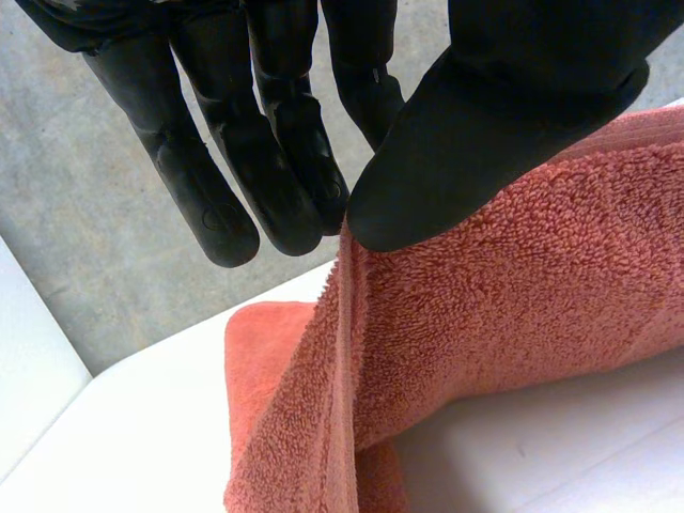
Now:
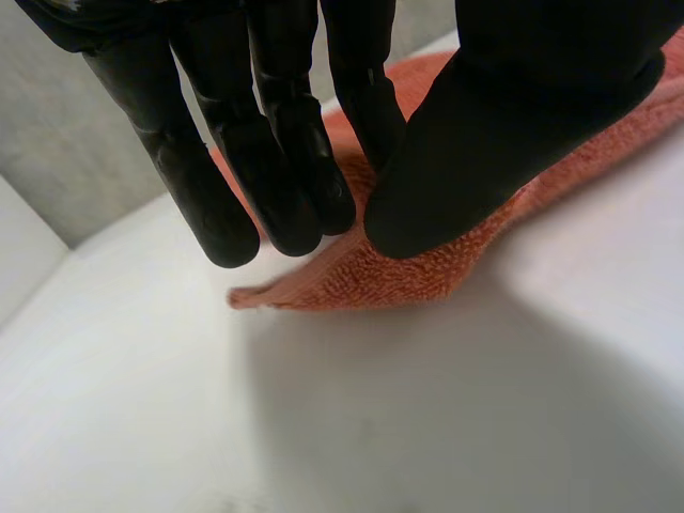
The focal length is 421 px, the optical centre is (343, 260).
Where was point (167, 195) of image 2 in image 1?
[189, 331]
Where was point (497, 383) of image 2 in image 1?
out of view
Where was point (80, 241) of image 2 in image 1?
[103, 369]
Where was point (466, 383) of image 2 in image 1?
out of view
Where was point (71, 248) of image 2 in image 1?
[93, 375]
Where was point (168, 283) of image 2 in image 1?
[181, 452]
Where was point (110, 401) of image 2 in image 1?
out of view
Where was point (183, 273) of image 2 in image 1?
[196, 441]
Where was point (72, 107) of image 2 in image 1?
[120, 250]
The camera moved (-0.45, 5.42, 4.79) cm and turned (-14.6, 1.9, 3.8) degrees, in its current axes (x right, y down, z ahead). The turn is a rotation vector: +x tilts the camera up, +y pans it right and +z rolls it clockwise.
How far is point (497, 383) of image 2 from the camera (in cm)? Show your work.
In image 1: out of view, so can't triangulate
Estimated depth ≈ 10.6 cm
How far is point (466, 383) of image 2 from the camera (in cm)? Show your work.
In image 1: out of view, so can't triangulate
Estimated depth ≈ 11.0 cm
